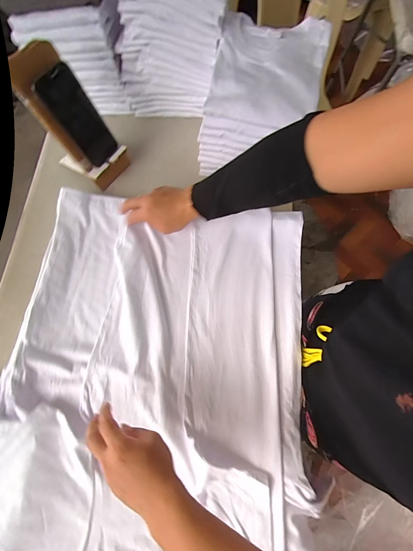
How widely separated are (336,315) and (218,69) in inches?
19.03

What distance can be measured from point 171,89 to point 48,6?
249 millimetres

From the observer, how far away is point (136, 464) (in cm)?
32.5

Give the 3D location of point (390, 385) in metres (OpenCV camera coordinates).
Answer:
(0.173, 0.104, 0.253)

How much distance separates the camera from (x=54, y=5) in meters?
0.476

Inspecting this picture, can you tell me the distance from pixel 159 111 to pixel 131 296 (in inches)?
18.65

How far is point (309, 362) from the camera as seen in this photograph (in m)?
0.484

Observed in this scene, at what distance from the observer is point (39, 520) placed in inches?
16.38

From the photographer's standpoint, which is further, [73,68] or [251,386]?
[73,68]

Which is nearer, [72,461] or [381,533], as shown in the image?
[72,461]

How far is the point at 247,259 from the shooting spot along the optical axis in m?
0.557

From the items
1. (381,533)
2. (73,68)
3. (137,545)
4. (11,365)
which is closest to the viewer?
(137,545)

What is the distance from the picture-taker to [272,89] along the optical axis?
45.8cm

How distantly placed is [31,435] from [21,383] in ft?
0.278

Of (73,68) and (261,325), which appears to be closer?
(261,325)

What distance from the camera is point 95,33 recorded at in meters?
0.511

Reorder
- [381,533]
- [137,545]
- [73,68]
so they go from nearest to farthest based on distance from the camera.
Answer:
[137,545] → [73,68] → [381,533]

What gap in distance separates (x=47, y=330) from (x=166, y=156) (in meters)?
0.462

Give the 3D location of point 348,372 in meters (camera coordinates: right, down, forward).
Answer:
(0.178, 0.122, 0.335)

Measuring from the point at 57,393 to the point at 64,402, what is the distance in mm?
21

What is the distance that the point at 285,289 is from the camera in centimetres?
53.5

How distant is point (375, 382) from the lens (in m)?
0.275

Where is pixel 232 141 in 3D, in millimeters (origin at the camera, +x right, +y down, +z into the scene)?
(50, -256, 511)
